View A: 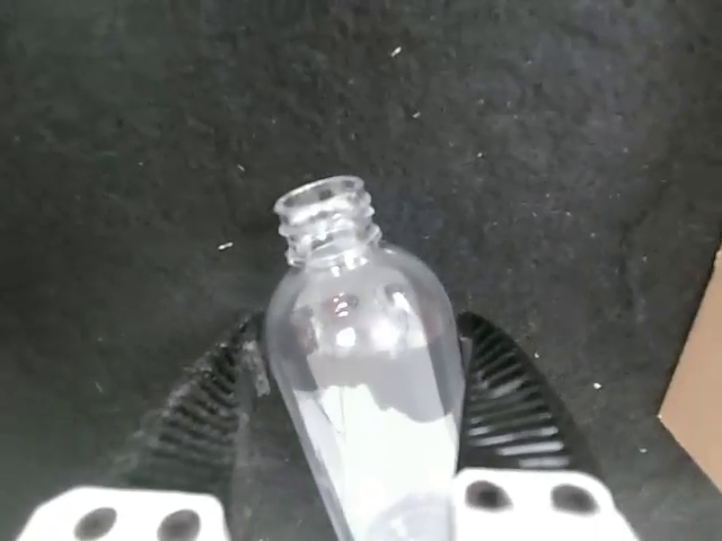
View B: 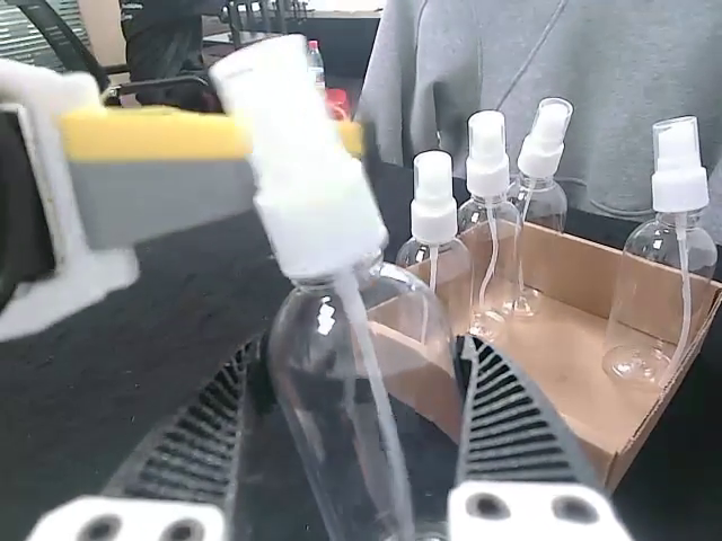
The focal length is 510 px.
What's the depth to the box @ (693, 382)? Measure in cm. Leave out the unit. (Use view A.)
14.4
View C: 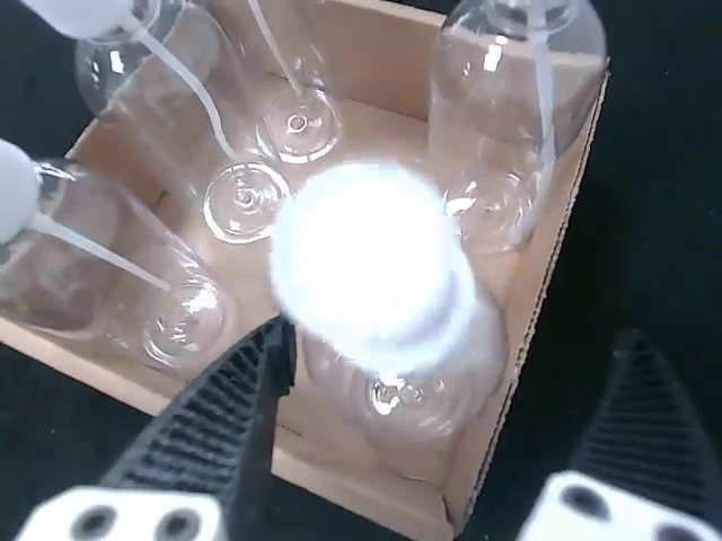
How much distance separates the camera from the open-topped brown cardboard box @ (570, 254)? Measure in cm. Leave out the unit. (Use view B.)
34.7
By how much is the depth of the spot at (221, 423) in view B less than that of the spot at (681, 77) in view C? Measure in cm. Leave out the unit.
12.3
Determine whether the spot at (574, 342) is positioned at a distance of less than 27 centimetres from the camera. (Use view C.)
yes
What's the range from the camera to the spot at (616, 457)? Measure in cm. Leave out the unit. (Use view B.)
21.0
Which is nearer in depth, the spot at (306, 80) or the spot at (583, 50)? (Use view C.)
spot at (583, 50)
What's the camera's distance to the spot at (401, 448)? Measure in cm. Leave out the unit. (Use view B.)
11.5
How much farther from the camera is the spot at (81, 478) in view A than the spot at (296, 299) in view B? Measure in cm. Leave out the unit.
3.8
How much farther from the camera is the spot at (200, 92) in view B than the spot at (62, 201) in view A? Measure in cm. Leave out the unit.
121.8
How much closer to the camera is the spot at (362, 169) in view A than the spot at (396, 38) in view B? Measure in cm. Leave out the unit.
56.8
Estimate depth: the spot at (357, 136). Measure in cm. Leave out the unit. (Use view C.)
22.8
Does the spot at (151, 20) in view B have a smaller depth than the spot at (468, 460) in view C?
no
